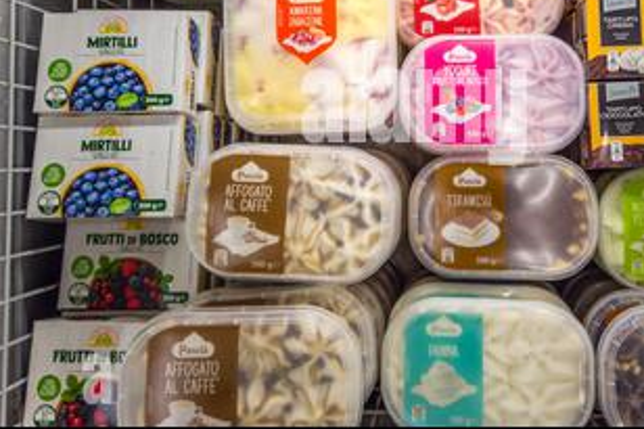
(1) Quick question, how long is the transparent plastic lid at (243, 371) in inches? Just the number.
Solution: 7.5
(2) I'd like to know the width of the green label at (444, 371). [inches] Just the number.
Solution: 2.5
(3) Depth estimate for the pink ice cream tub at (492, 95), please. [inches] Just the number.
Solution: 28.1
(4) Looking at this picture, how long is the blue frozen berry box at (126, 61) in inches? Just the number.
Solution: 6.6
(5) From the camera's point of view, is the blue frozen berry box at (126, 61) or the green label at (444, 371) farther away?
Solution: blue frozen berry box
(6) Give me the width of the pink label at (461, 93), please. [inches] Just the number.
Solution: 2.6
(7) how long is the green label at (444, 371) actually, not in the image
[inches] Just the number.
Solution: 3.5
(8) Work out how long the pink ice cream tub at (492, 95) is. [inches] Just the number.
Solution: 6.4
